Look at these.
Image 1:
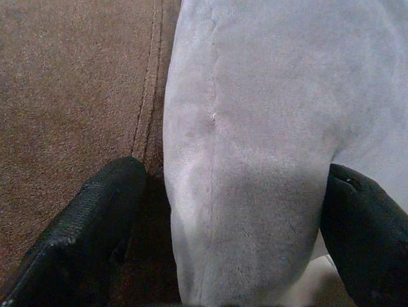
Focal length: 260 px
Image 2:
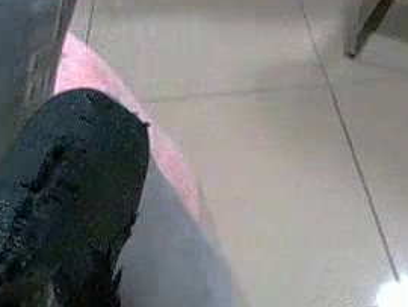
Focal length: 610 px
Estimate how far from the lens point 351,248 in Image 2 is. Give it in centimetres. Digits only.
105.2
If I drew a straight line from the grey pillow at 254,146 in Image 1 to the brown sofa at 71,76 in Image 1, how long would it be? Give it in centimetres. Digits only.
8.9
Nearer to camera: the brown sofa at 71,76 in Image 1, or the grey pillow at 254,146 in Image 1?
grey pillow
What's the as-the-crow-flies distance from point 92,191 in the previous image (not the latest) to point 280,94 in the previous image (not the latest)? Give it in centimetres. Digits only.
6.6
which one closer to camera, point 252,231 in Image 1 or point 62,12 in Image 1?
point 252,231 in Image 1
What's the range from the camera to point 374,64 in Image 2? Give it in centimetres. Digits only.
138.4
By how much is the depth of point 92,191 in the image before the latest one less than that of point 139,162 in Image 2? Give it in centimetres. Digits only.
3.0
